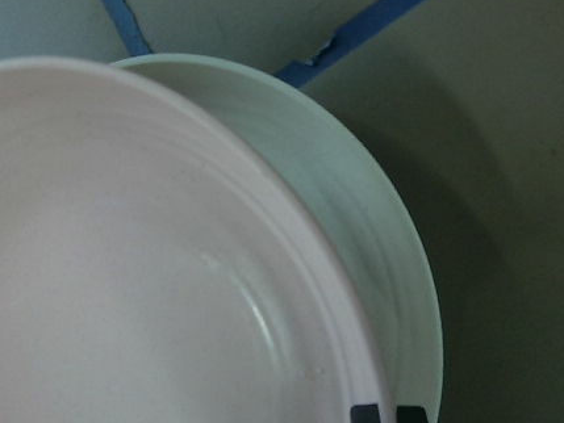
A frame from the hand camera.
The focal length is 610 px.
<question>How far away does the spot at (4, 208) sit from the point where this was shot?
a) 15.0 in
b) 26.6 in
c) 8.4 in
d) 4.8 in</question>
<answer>c) 8.4 in</answer>
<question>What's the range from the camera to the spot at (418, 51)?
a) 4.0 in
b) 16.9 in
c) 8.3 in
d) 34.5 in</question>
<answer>c) 8.3 in</answer>
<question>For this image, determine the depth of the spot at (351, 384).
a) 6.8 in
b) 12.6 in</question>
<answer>a) 6.8 in</answer>
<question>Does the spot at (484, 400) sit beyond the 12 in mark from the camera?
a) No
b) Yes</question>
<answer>a) No</answer>
